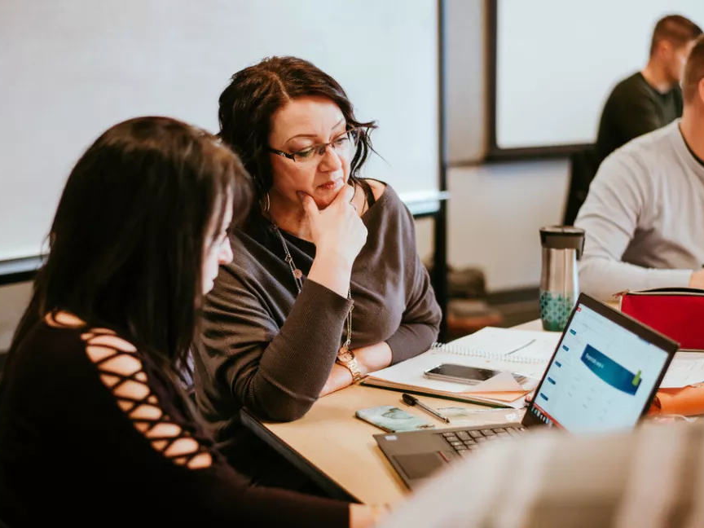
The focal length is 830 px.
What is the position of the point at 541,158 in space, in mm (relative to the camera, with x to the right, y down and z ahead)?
(1035, -576, 4528)

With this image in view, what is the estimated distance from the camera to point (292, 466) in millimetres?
1491

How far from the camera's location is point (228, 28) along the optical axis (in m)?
3.10

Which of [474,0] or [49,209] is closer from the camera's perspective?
[49,209]

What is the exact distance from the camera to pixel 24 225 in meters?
2.82

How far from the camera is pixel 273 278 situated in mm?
1635

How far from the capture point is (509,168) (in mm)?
4477

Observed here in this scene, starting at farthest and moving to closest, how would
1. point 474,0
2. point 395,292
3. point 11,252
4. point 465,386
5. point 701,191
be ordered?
point 474,0
point 11,252
point 701,191
point 395,292
point 465,386

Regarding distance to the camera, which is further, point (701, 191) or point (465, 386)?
point (701, 191)

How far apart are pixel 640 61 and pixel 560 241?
10.7ft

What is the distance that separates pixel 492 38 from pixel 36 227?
248cm

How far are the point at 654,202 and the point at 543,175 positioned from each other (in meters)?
2.29

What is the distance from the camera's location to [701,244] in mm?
2363

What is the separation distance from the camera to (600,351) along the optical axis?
1157 millimetres

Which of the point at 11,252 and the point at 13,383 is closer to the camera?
the point at 13,383

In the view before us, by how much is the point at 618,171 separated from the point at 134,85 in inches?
66.0

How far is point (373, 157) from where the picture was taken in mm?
3526

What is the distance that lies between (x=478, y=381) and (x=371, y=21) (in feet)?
7.46

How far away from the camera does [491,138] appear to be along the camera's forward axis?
433 centimetres

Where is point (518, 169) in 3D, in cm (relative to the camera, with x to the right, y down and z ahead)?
(91, -51, 451)

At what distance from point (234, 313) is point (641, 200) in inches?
52.8

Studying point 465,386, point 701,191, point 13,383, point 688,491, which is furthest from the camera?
point 701,191

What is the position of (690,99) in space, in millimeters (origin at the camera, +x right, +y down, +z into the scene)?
(989, -480, 2414)
